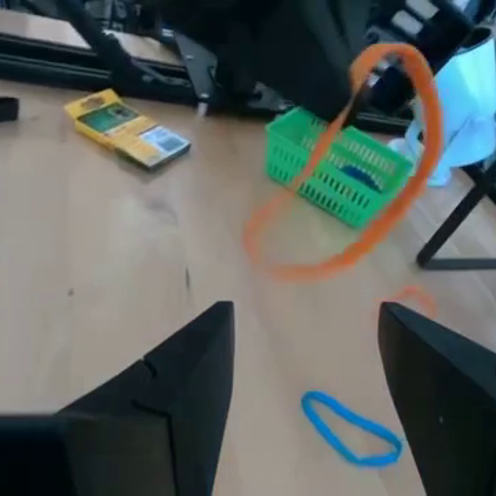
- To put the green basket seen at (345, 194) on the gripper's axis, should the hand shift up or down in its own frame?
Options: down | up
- down
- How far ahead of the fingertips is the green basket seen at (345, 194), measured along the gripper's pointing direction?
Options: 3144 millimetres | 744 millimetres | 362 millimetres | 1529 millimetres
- 362 millimetres
